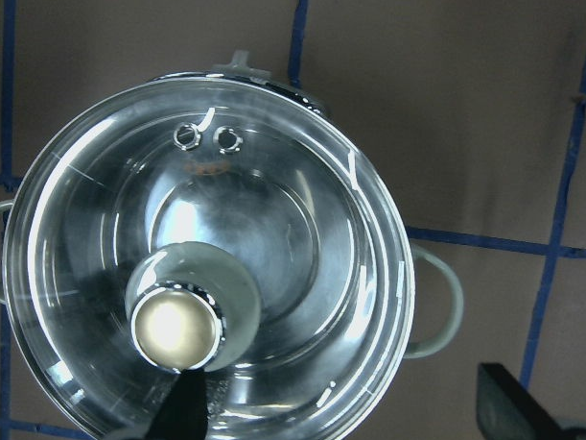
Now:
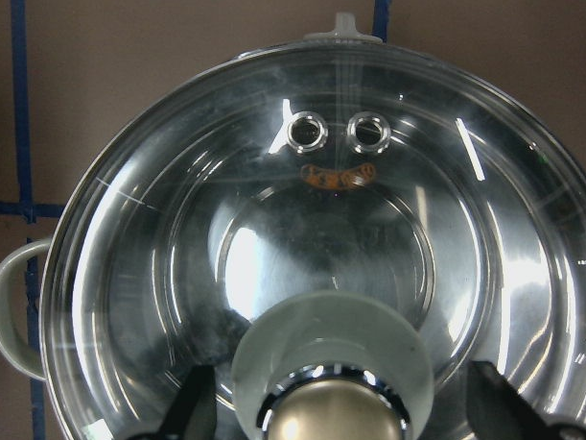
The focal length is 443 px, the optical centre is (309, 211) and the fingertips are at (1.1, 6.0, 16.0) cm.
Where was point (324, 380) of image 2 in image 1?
[180, 292]
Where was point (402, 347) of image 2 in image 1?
[238, 281]
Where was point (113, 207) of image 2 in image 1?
[63, 176]
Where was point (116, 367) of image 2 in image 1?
[58, 290]
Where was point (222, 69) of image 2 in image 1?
[138, 89]
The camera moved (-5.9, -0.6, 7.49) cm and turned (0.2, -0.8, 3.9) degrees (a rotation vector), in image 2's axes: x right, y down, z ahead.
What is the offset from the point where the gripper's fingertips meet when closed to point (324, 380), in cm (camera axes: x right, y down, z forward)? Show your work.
In image 1: (180, 292)
Lens distortion: small
Corrected for the turn = (180, 292) rotated by (-0.2, 0.8, -3.9) degrees = (192, 302)
Disparity in x = 192 − 324 = -132 px
Pixels from centre = 192 − 309 = -117 px
Depth = (focal length × move right − pixels from centre × move ahead) ÷ disparity = (443 × (-5.9) − (-117) × 7.49) ÷ (-132) = (-2613.7 − (-876.33)) ÷ (-132) = -1737.37 ÷ (-132) = 13.2 cm
Right of the camera = (x − centre x) × depth ÷ focal length = (324 − 309) × 13.2 ÷ 443 = 0.4 cm
Down from the camera = (y − centre y) × depth ÷ focal length = (380 − 211) × 13.2 ÷ 443 = 5.0 cm
From the fingertips = (right, down, depth) − fingertips = (0.4, 5.0, 13.2) − (1.1, 6.0, 16.0) = (-0.7, -1.0, -2.8) cm
If I closed now, would that point be between the fingertips? maybe
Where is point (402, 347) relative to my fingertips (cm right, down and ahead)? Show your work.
In image 1: (238, 281)
Lens distortion: small
Corrected for the turn = (238, 281) rotated by (-0.2, 0.8, -3.9) degrees = (249, 287)
Disparity in x = 249 − 402 = -153 px
Pixels from centre = 249 − 309 = -60 px
Depth = (focal length × move right − pixels from centre × move ahead) ÷ disparity = (443 × (-5.9) − (-60) × 7.49) ÷ (-153) = (-2613.7 − (-449.4)) ÷ (-153) = -2164.3 ÷ (-153) = 14.1 cm
Right of the camera = (x − centre x) × depth ÷ focal length = (402 − 309) × 14.1 ÷ 443 = 3.0 cm
Down from the camera = (y − centre y) × depth ÷ focal length = (347 − 211) × 14.1 ÷ 443 = 4.3 cm
From the fingertips = (right, down, depth) − fingertips = (3.0, 4.3, 14.1) − (1.1, 6.0, 16.0) = (1.9, -1.7, -1.9) cm
If I closed now, would that point be between the fingertips? no
